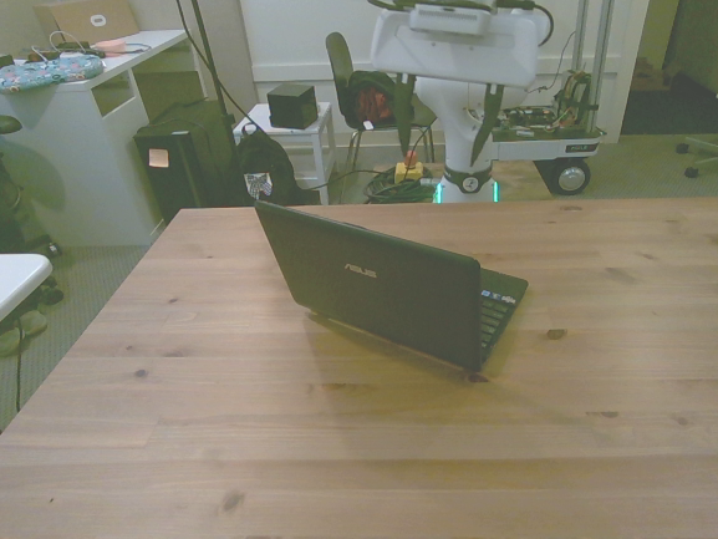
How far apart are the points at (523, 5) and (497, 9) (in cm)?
2.9
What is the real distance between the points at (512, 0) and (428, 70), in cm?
11.6
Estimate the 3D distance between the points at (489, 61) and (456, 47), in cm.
4.2
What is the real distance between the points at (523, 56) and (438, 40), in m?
0.10
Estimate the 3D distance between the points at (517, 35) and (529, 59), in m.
0.03
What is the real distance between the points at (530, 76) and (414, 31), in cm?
14.3
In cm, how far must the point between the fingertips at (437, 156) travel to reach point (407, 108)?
6.8
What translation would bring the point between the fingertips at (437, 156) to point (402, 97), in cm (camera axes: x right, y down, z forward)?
-4.3, -6.8, -1.5
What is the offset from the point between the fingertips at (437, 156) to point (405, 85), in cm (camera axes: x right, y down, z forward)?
-4.0, -8.2, -1.9
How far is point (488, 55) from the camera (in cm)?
54.3
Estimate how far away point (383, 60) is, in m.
0.57
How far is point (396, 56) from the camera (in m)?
0.57
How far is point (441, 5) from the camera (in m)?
0.54
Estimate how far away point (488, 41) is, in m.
0.54
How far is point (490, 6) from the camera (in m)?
0.53
